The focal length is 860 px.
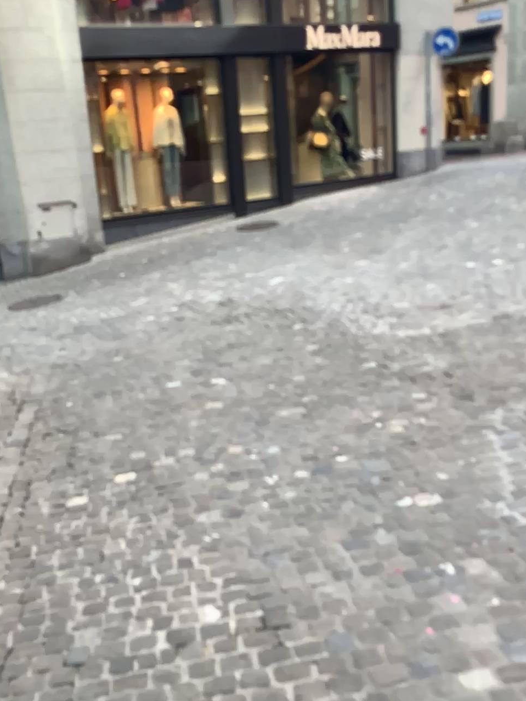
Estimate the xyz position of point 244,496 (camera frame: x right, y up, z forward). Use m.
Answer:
(-0.09, -0.66, 3.88)

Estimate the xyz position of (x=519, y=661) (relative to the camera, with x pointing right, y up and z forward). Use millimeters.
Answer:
(720, -873, 2410)

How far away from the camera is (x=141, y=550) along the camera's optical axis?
3.48 m

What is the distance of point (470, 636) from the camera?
2564 millimetres

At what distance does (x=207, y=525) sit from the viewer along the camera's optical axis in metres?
3.63

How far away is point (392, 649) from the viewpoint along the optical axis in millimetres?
2560

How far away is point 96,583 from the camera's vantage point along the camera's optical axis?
3.25 metres

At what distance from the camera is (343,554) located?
3.21 metres

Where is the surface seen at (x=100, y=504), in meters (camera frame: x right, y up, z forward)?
(-0.77, -0.73, 4.04)

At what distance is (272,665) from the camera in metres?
2.56

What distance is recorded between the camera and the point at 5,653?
2.84 metres

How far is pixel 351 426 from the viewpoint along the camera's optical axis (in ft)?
15.2
